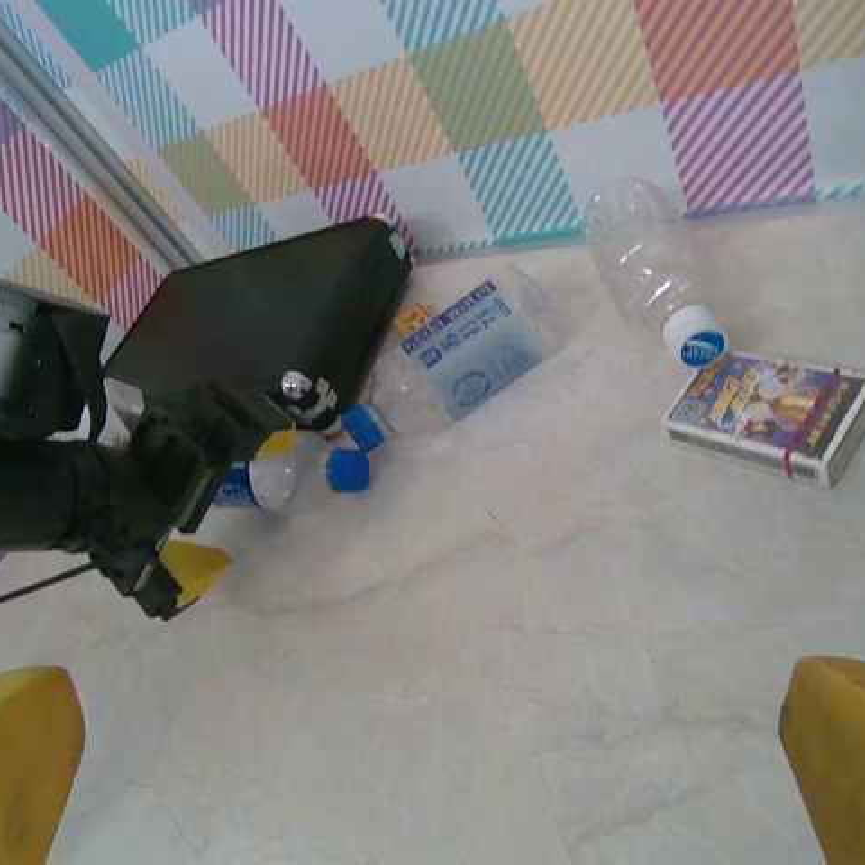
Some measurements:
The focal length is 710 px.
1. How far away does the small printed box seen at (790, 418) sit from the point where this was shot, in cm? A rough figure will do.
35 cm.
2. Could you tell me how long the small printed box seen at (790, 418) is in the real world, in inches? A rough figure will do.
3 in.
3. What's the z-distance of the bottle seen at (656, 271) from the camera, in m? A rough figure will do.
0.41 m.
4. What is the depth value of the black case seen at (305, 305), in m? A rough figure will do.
0.56 m.
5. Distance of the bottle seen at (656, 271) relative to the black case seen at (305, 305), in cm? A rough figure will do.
28 cm.
